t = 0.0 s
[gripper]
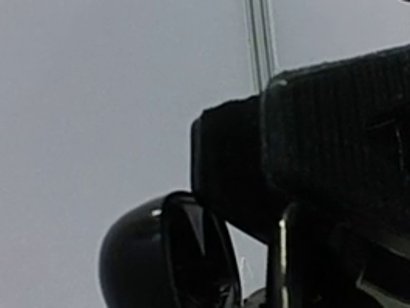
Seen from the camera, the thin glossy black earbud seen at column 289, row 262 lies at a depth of 0.08 m.
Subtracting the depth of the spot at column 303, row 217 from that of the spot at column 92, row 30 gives 0.68 m.
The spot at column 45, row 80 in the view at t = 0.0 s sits 0.71 m from the camera.
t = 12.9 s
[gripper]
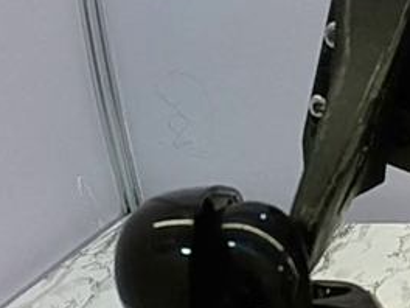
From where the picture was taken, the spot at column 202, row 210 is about 0.08 m away.
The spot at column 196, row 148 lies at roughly 0.93 m from the camera.
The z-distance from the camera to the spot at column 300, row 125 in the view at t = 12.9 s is 0.82 m.
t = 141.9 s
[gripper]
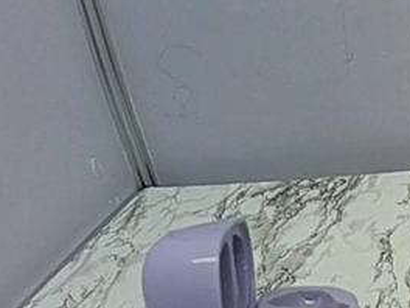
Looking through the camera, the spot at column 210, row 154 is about 0.98 m away.
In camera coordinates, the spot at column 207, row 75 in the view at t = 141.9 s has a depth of 0.91 m.
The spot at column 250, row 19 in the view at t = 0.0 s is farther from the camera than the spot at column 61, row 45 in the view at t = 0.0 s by 0.26 m.
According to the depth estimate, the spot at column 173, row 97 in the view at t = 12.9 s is 0.92 m from the camera.
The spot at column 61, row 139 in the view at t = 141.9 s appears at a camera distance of 0.89 m.
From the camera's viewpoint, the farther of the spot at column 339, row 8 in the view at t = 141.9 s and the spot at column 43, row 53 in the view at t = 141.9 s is the spot at column 43, row 53 in the view at t = 141.9 s.
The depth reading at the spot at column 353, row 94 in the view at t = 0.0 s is 0.07 m.
